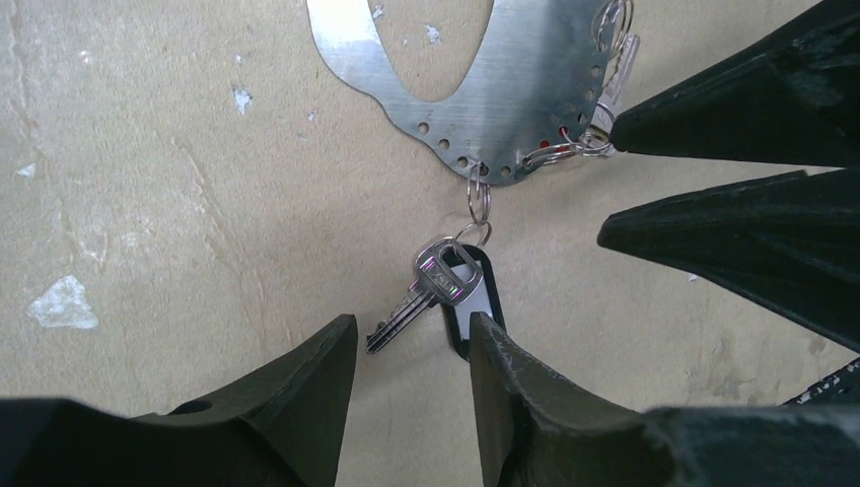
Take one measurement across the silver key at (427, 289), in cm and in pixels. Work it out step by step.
Actual size ≈ 5.3 cm
Edge pixels: (367, 351), (465, 252)
Size in pixels = √((465 - 367)² + (351 - 252)²) = 139 px
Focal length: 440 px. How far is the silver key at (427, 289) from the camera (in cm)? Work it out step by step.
Depth = focal length × actual size / size in pixels = 440 × 5.3 / 139 = 16.8 cm
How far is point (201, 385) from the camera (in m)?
0.149
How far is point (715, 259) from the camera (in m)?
0.111
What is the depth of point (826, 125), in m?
0.116
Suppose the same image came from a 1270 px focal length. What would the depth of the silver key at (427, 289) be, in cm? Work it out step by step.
Depth = focal length × actual size / size in pixels = 1270 × 5.3 / 139 = 48.4 cm
